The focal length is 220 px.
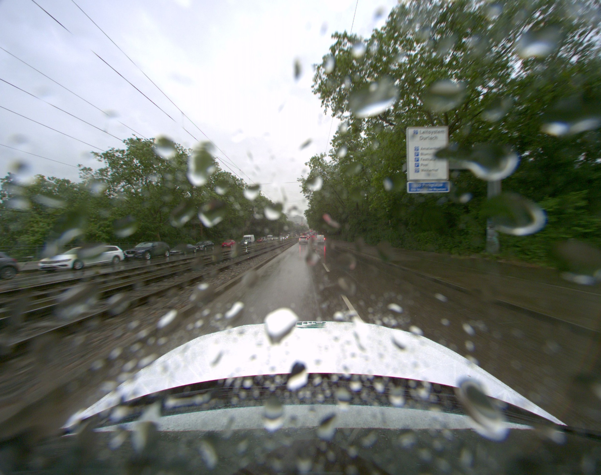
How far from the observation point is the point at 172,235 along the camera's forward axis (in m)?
35.5

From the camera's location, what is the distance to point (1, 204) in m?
40.2

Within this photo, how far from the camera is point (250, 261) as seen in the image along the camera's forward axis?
13283 millimetres

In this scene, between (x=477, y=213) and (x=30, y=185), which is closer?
(x=477, y=213)

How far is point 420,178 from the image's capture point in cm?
1057

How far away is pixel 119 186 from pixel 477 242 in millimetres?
38174

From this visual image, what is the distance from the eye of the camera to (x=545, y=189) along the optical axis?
11.8m

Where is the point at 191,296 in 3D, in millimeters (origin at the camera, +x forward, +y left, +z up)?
(5495, 2775, -1443)

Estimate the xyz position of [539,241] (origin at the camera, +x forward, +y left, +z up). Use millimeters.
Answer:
(8559, -8942, -195)

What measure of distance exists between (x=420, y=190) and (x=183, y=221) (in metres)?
45.8

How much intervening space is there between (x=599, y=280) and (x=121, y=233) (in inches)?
1668

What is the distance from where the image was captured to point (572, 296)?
4.62 m

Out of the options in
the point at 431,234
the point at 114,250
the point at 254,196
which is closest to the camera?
the point at 431,234

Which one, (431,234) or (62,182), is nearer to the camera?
(431,234)

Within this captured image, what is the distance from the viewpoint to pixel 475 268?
38.6 ft

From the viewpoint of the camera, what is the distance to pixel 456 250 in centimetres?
1281

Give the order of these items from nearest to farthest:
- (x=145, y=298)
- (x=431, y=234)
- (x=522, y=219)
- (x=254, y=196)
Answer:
(x=145, y=298), (x=522, y=219), (x=431, y=234), (x=254, y=196)

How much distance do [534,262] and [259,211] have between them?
69.9 m

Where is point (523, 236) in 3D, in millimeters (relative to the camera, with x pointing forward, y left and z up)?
(9111, -8863, -1)

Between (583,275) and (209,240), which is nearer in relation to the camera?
(583,275)

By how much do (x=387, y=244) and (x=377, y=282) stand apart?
18139 millimetres

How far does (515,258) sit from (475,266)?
7.43 feet

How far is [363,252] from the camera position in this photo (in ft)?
56.5
